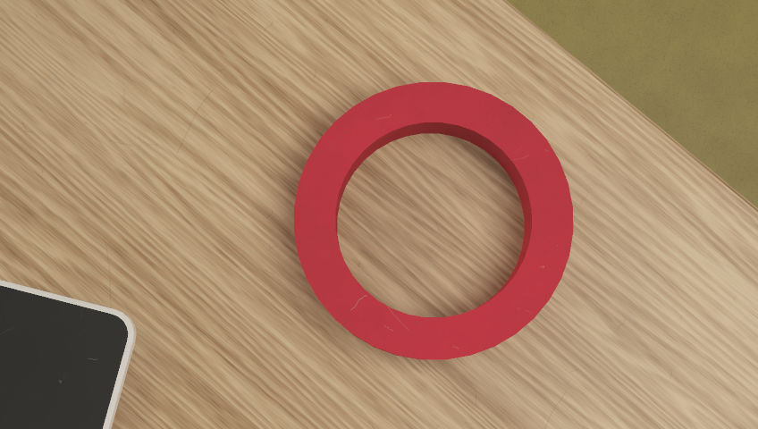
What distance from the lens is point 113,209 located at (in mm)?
501

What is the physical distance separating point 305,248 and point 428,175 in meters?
0.063

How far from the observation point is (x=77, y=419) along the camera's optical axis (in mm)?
483

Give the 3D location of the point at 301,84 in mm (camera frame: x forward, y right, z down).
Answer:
(507, -32, -53)

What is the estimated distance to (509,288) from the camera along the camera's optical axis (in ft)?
1.554

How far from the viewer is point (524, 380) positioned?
1.619 feet

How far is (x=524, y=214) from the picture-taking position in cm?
49.9

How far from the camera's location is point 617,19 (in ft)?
4.591

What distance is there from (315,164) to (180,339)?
90 millimetres

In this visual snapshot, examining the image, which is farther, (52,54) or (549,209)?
(52,54)

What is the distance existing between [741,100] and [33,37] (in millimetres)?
1040

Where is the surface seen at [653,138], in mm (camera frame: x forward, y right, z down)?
(505, 112, -31)

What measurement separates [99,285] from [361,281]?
0.105 m

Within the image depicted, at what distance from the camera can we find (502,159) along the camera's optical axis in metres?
0.492

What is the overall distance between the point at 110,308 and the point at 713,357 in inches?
9.50

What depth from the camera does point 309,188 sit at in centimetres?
47.8

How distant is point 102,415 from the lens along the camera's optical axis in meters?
0.483

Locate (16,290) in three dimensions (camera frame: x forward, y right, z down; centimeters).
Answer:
(48.8, -14.3, 3.0)
